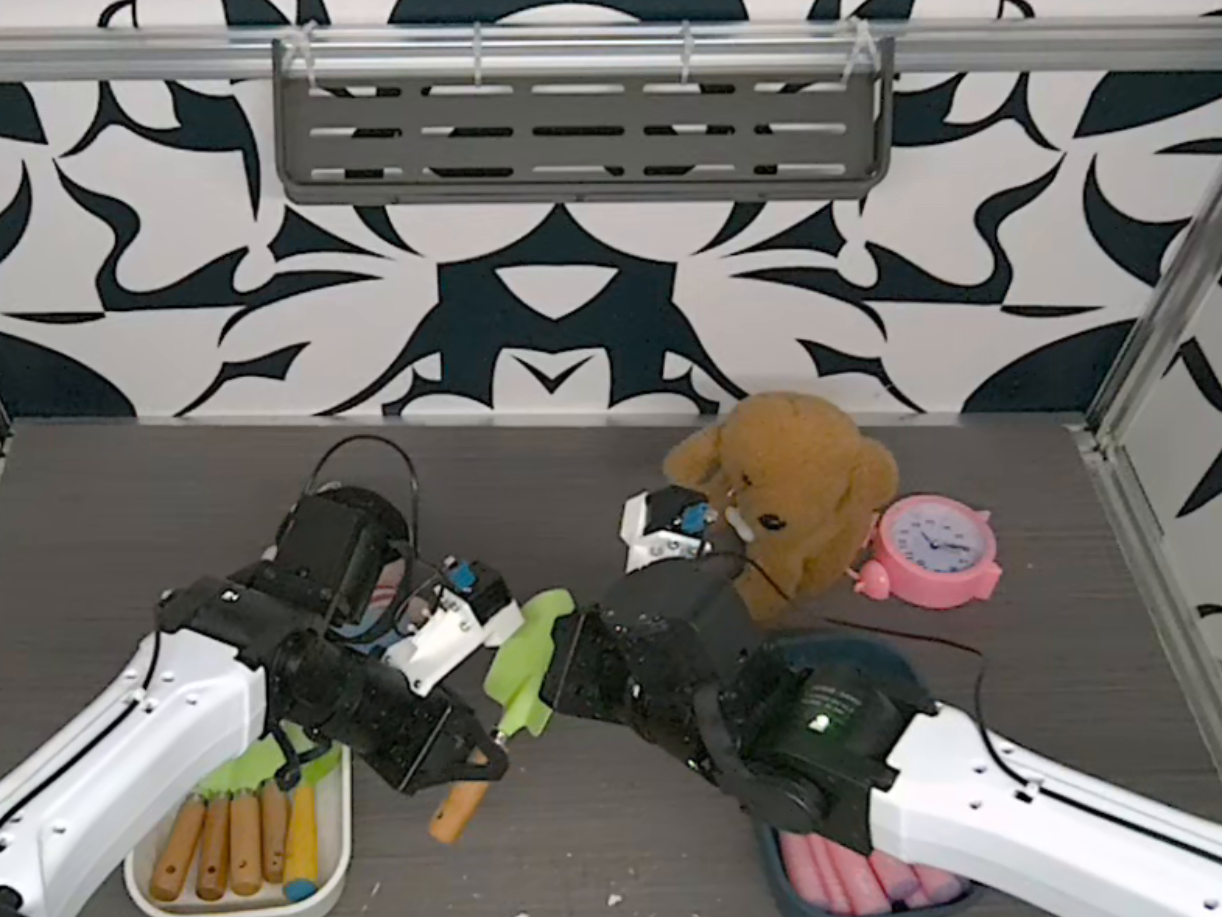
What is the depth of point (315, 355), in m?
1.20
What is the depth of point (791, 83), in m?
0.99
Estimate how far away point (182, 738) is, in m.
0.54
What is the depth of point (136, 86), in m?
0.99
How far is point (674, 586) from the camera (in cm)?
58.7
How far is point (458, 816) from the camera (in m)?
0.81
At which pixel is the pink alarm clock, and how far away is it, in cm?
(925, 550), 110.1 cm
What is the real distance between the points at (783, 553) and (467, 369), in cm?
38.3
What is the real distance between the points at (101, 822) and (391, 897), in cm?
44.2
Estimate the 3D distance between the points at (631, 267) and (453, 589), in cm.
51.7
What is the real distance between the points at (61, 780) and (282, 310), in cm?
73.6
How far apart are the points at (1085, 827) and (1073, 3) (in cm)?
73.8
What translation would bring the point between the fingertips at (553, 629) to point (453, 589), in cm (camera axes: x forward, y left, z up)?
-3.7, 6.6, 2.9
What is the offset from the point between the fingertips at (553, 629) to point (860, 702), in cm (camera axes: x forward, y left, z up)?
-22.9, -13.9, -1.8
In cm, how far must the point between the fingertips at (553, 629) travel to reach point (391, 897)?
27.1
